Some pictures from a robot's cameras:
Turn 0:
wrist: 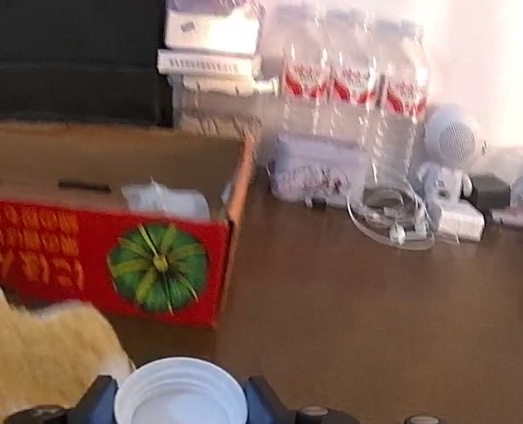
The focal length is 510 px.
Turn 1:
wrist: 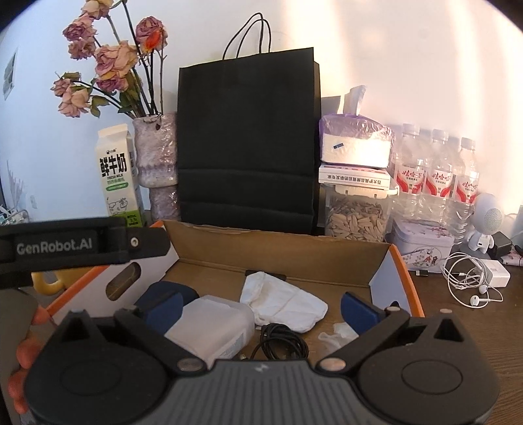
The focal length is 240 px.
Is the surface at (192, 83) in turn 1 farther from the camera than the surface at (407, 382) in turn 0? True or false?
True.

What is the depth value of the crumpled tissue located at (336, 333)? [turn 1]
18.1 centimetres.

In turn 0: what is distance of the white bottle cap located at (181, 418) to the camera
12.3 centimetres.

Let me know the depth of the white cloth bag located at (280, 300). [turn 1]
28.0 centimetres.

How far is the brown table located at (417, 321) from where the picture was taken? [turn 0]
35.1 centimetres.

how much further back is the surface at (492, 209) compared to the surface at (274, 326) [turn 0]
31.7 centimetres.

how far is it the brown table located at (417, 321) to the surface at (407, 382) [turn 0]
7.7 centimetres.

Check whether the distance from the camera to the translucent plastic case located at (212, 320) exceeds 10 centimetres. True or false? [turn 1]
True.

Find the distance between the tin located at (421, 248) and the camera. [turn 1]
32.1 centimetres.

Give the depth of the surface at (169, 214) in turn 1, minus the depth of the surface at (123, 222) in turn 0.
21.8 centimetres.

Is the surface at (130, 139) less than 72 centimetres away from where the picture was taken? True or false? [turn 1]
True.

